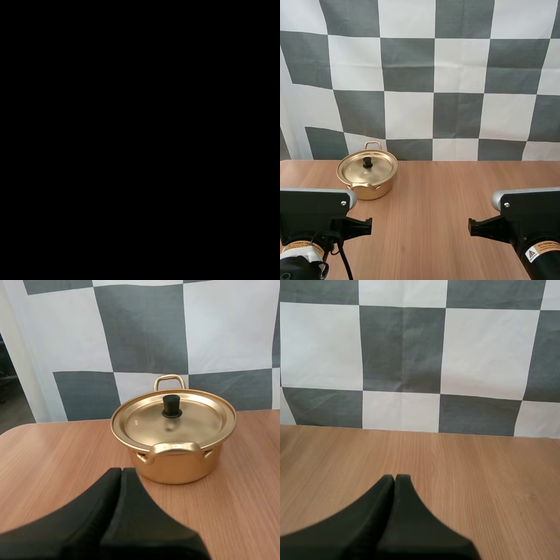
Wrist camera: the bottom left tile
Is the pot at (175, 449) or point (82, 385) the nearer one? pot at (175, 449)
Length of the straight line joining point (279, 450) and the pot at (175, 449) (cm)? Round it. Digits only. 20
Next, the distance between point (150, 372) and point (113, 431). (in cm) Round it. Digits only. 21
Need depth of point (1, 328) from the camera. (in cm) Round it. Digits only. 49
